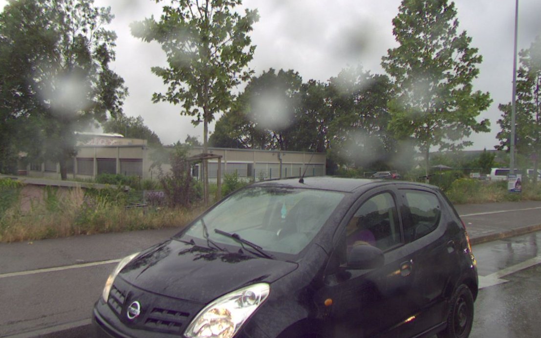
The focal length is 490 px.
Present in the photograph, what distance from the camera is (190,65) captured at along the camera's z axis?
11.2 metres

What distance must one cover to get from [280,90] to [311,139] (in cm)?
987

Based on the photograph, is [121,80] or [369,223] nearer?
[369,223]

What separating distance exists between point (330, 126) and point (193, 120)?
52614 millimetres

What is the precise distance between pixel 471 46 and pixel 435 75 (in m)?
2.01

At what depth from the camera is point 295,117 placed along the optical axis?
7377 centimetres

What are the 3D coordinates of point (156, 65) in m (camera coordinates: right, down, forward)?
(-3.14, -2.74, 12.98)

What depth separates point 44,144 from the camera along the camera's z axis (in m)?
30.0

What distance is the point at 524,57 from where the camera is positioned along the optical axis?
100 feet

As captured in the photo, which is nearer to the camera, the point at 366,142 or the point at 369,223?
the point at 369,223

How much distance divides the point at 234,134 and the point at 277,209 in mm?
73122

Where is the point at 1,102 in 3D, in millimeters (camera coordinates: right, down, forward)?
(-17450, -4204, 29271)

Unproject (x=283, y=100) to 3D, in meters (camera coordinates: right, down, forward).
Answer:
(1.70, -9.70, 72.74)

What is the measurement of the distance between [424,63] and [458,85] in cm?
151

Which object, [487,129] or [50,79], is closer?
[487,129]

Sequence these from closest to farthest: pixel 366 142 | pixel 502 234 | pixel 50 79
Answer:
pixel 502 234
pixel 50 79
pixel 366 142

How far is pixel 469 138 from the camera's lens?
69.1 ft

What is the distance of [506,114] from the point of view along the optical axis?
102 feet

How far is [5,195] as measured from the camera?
17907 millimetres

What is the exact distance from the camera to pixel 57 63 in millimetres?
31671

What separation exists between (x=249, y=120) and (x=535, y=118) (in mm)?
52966

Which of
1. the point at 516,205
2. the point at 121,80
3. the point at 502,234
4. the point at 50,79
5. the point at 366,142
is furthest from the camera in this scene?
the point at 366,142

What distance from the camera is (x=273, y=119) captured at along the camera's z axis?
74501mm
